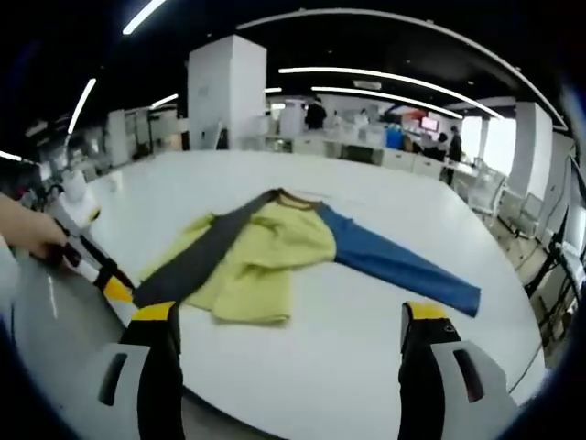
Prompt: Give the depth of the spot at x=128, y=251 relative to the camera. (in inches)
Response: 12.5 in

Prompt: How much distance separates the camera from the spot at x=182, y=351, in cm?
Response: 16.8 cm

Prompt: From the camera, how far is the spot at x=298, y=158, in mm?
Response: 1086 mm

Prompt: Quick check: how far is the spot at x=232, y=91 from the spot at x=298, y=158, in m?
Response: 2.221 m

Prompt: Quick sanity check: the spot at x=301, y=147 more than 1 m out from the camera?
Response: yes

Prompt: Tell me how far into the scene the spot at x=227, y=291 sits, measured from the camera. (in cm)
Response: 26.2 cm

